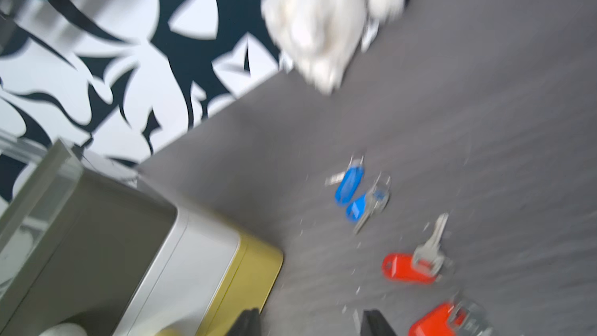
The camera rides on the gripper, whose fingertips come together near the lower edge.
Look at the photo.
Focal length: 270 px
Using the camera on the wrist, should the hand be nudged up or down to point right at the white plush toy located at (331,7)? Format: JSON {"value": "up"}
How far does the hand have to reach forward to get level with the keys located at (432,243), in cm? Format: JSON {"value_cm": 12.2}
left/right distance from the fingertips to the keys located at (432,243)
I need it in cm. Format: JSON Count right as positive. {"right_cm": 10.1}
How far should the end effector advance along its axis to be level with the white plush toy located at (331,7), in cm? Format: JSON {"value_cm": 34.1}
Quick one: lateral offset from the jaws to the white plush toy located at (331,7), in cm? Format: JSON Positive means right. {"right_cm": 1.6}
